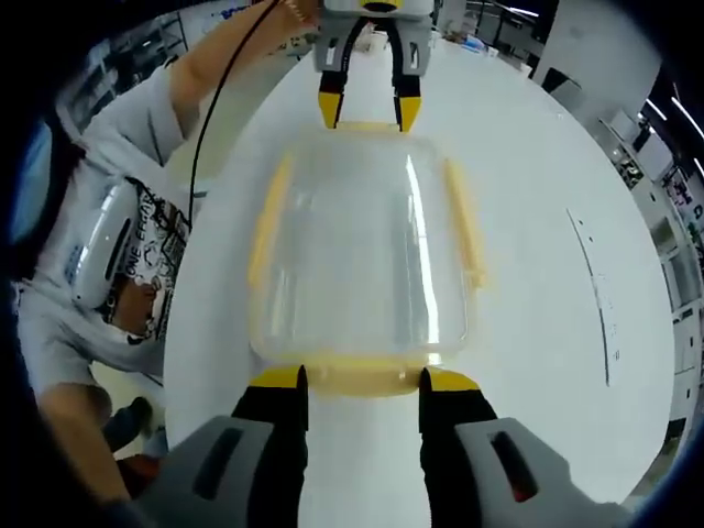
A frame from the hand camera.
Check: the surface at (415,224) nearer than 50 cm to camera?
yes

